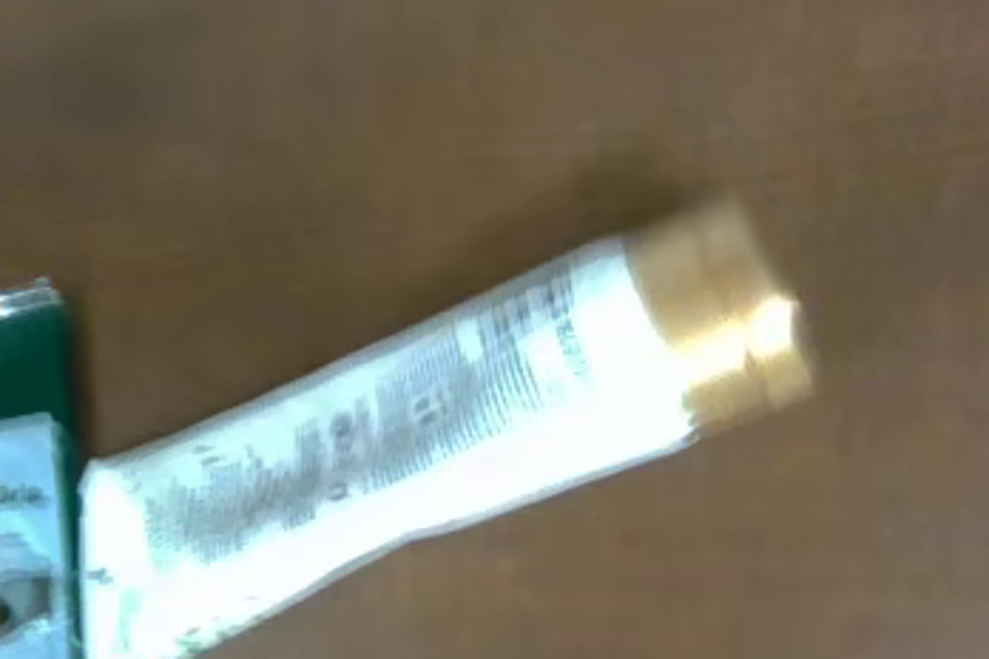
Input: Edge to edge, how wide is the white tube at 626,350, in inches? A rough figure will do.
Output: ~2 inches
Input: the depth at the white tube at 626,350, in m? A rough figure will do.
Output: ~0.21 meters
